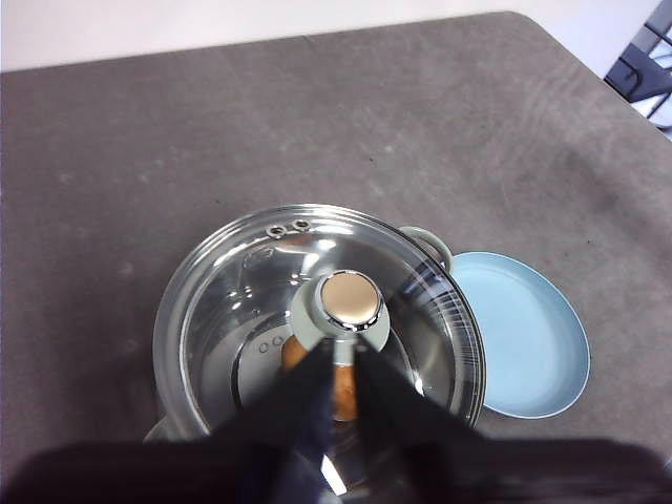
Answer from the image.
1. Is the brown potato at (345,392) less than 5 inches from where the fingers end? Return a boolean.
false
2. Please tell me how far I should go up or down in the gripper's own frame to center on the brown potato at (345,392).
down: 5.3 inches
